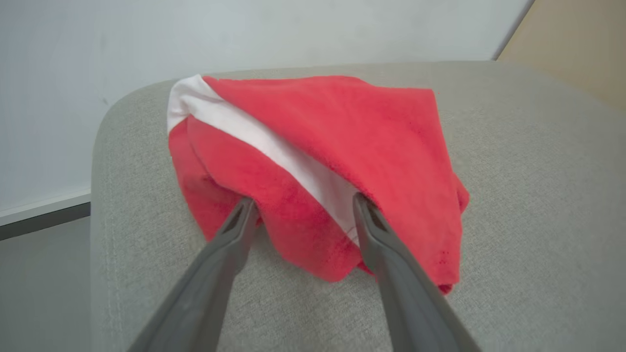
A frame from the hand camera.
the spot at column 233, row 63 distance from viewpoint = 44.3 cm
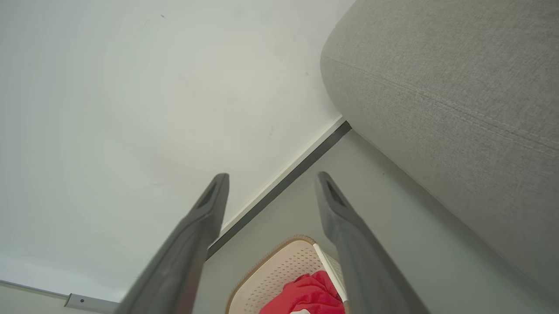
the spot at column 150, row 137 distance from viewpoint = 58.4 cm
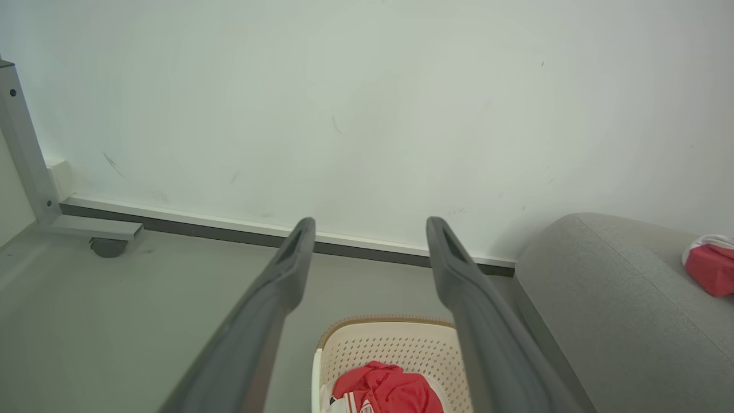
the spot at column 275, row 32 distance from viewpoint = 49.6 cm
